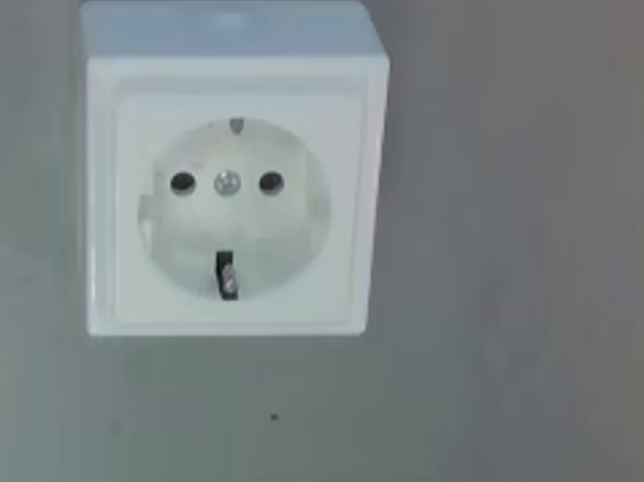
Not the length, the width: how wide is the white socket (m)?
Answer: The white socket: about 0.060 m.
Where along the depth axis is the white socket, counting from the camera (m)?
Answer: Roughly 0.329 m.
